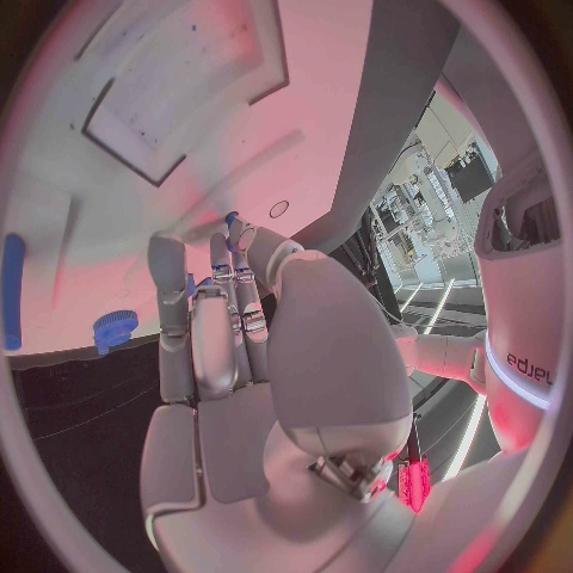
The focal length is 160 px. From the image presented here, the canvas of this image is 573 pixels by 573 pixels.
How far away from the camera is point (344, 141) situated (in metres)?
0.118

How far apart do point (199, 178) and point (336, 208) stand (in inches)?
8.90

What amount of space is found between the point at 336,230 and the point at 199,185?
35.3cm

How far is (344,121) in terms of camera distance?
96mm

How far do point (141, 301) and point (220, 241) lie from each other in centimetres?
12.3

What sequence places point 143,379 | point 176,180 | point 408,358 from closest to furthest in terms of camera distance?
point 176,180
point 408,358
point 143,379

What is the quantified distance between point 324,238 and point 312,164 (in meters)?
0.258

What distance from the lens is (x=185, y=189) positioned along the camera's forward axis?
81mm

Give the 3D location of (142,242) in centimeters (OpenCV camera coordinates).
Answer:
(-10.0, -2.5, 9.0)

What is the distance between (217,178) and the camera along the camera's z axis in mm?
89

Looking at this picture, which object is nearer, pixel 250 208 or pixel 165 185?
pixel 165 185

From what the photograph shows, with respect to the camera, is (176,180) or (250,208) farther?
(250,208)

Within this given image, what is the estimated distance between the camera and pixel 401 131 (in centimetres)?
13.5

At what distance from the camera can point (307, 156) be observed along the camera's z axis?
0.115m

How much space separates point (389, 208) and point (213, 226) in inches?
148.52

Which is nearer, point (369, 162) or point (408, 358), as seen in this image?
point (369, 162)

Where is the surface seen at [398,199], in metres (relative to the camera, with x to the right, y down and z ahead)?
(2.456, -1.442, 2.654)

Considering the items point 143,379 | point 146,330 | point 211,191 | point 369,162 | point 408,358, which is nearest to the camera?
point 211,191

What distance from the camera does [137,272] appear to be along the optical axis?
0.109 metres

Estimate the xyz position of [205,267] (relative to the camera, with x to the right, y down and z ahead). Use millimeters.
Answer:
(-86, -17, 173)

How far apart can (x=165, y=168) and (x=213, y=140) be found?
3.0cm

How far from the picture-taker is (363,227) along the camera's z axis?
59.4 cm

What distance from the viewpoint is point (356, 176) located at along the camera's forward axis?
0.613 feet
